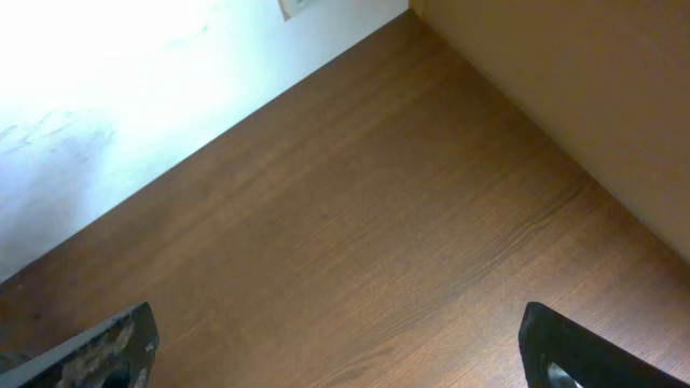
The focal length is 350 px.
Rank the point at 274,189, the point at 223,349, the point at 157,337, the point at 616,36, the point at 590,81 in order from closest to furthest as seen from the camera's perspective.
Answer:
the point at 157,337
the point at 616,36
the point at 590,81
the point at 223,349
the point at 274,189

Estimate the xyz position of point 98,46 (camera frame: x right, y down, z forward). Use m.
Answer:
(-0.252, -0.151, 0.359)

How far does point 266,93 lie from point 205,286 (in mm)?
315

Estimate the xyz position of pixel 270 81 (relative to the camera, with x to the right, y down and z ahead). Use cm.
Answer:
(-11.4, -17.7, 55.5)

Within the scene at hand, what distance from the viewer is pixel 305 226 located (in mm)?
516

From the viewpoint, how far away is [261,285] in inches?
19.51

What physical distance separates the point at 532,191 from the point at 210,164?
49.1cm

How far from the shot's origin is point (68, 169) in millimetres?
452

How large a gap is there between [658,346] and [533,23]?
16.83 inches

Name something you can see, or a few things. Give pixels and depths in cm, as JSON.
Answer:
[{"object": "white wall", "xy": [128, 97], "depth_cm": 42.6}]

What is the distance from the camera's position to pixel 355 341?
18.11 inches

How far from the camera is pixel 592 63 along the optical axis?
0.401 metres

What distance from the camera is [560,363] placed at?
3.08 inches

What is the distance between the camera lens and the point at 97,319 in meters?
0.503

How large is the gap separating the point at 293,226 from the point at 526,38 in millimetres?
410

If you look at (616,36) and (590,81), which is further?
(590,81)

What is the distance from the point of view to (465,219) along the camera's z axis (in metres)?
0.496

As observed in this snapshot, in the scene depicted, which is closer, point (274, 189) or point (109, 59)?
point (109, 59)
